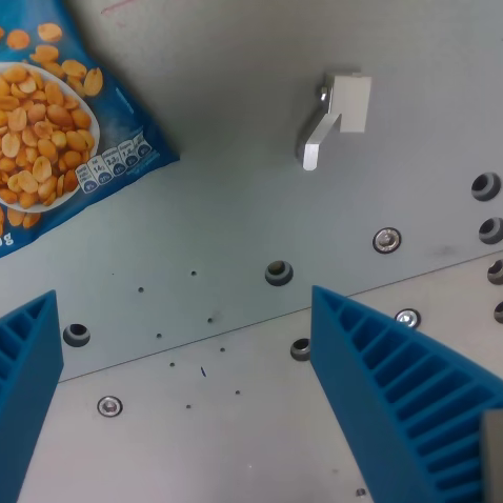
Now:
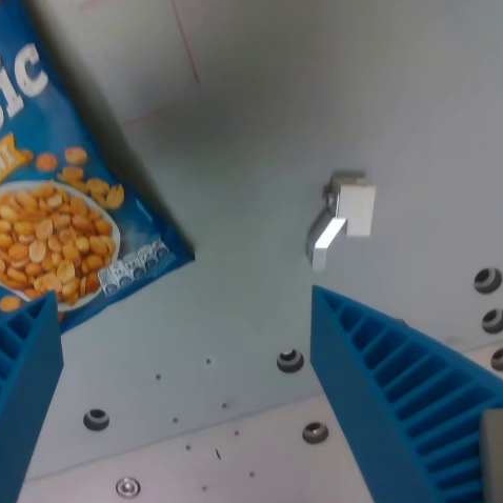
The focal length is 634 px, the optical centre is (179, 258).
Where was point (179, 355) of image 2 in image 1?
[163, 266]
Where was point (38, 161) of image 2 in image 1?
[9, 39]
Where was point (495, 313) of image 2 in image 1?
[493, 222]
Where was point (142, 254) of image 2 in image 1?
[123, 149]
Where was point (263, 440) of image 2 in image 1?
[249, 357]
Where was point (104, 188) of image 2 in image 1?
[81, 72]
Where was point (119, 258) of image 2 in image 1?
[98, 153]
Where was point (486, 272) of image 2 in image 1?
[484, 178]
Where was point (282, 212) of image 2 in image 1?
[272, 109]
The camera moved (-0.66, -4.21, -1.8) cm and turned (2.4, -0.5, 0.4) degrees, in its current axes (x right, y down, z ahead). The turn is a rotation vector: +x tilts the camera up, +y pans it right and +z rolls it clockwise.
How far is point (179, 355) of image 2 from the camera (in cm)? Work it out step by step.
In image 1: (163, 266)
Lens distortion: small
With the camera's turn undone = (163, 266) rotated by (-2.4, 0.5, -0.4) degrees = (169, 293)
Shift in y = 293 - 355 = -62 px
Pixels from centre = 293 - 258 = 35 px
Depth = (focal length * move down - pixels from centre * move ahead) / shift = (634 * (-4.21) - 35 * (-1.8)) / (-62) = (-2669.14 - (-63)) / (-62) = -2606.14 / (-62) = 42.0 cm
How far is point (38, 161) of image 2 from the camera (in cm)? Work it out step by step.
In image 1: (9, 39)
Lens distortion: small
With the camera's turn undone = (9, 39) rotated by (-2.4, 0.5, -0.4) degrees = (16, 70)
Shift in y = 70 - 161 = -91 px
Pixels from centre = 70 - 258 = -188 px
Depth = (focal length * move down - pixels from centre * move ahead) / shift = (634 * (-4.21) - (-188) * (-1.8)) / (-91) = (-2669.14 - 338.4) / (-91) = -3007.54 / (-91) = 33.0 cm
